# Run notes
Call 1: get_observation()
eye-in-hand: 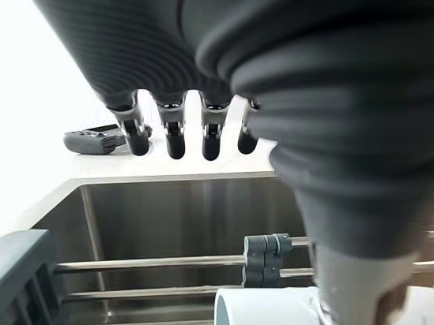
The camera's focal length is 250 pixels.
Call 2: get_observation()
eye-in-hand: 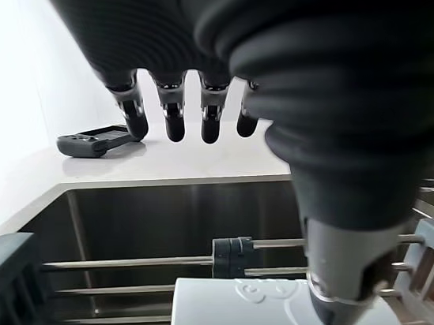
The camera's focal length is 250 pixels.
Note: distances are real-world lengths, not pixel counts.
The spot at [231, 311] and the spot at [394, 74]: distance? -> 110 mm
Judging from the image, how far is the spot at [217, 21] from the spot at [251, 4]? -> 10 mm
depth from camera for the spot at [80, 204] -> 334 mm
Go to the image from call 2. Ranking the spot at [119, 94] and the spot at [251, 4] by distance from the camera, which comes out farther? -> the spot at [119, 94]
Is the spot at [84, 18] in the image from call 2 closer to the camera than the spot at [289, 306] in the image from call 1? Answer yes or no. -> yes
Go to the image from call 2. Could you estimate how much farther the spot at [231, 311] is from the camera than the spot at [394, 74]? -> 64 mm
